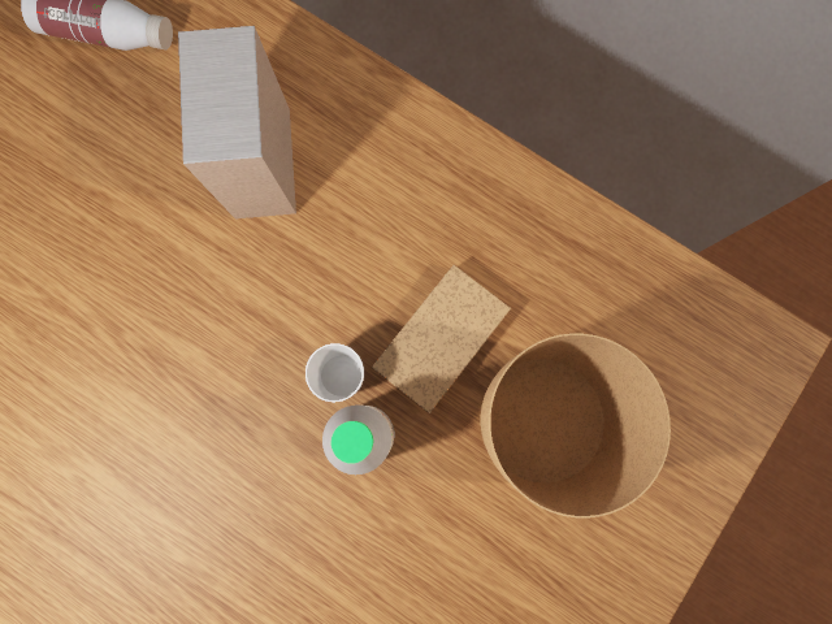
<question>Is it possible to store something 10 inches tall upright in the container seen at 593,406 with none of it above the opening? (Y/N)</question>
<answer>N</answer>
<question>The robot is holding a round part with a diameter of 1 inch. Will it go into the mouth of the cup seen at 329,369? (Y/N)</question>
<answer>Y</answer>
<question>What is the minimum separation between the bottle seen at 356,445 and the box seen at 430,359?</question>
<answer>1 inch</answer>
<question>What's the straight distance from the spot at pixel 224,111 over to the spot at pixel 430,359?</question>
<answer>11 inches</answer>
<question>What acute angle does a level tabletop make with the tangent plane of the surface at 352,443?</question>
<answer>0°</answer>
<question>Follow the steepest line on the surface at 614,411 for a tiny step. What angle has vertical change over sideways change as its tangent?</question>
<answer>84°</answer>
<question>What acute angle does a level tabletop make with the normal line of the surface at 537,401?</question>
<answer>90°</answer>
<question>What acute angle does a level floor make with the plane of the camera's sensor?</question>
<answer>9°</answer>
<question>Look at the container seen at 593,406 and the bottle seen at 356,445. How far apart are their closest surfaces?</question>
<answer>3 inches</answer>
